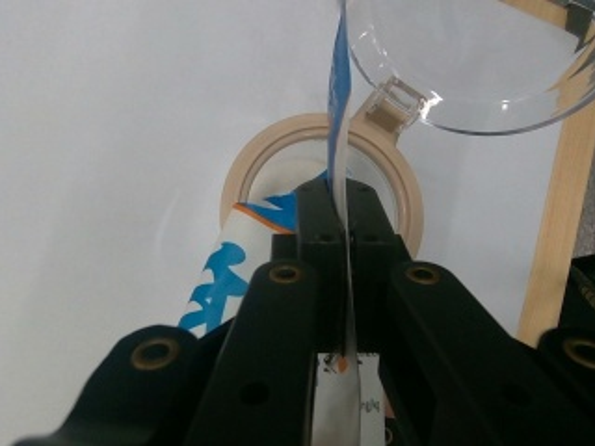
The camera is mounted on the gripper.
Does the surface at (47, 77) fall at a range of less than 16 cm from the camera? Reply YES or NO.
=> NO.
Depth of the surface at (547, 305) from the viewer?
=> 27.6 cm.
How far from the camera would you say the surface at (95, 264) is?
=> 22.8 cm.
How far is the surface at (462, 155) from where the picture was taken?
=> 27.1 cm.
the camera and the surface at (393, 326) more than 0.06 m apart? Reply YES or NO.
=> YES.
